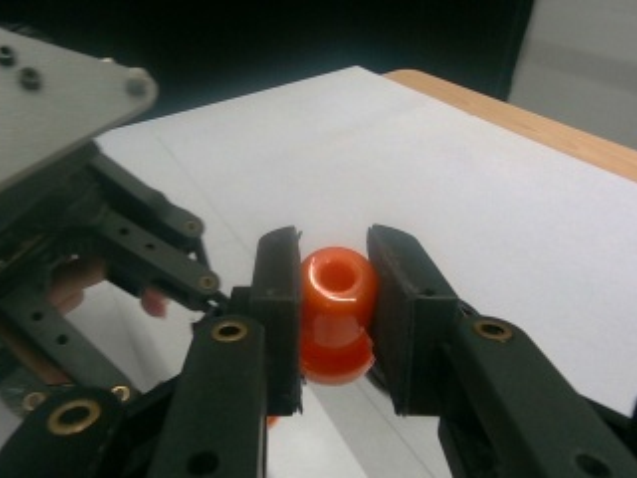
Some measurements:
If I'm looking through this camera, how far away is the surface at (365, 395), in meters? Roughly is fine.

0.22 meters.

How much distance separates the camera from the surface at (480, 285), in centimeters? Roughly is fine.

27 centimeters.

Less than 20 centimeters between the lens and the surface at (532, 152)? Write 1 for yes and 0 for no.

0

